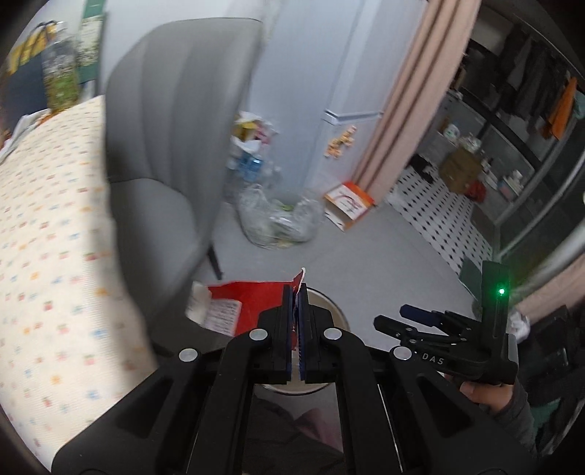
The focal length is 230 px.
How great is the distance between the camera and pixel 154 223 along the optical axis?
47.8 centimetres

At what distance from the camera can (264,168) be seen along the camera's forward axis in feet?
3.143

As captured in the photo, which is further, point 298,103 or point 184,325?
point 298,103

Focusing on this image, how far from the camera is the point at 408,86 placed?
815 mm

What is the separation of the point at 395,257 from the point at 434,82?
38.00 inches

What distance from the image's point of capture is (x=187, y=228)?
49.3 cm

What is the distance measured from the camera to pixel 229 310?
14.6cm

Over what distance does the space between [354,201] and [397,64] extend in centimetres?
78.7

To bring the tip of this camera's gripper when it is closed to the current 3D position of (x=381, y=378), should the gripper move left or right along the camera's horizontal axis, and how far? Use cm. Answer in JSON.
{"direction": "right", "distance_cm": 3.2}

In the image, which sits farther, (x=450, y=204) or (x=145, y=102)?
(x=450, y=204)

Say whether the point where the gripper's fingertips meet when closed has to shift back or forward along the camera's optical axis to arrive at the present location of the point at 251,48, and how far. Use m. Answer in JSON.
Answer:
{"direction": "forward", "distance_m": 0.156}

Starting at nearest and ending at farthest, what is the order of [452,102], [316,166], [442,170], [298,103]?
[298,103], [316,166], [452,102], [442,170]

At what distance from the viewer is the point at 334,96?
2.294ft

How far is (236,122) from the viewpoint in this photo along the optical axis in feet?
1.123

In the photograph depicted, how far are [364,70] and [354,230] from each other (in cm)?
84.0

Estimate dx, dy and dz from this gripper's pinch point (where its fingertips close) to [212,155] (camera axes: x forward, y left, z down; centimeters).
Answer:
(22.9, 13.9, -17.1)

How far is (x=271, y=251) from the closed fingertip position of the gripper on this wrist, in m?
0.903

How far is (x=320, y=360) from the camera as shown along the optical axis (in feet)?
0.225

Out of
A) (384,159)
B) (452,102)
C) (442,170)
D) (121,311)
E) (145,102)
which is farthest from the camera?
(442,170)

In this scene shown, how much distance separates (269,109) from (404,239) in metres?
1.085

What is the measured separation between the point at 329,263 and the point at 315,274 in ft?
0.326

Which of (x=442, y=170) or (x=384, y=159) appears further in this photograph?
(x=442, y=170)

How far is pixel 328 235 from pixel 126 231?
93.3 centimetres

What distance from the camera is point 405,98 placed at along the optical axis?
33.59 inches

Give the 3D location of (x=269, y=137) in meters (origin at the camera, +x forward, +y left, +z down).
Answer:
(1.006, 0.108, -0.465)

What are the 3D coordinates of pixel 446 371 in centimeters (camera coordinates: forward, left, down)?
(12.6, -12.7, 11.4)

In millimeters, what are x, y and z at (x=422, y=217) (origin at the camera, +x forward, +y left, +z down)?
(1486, -975, -124)
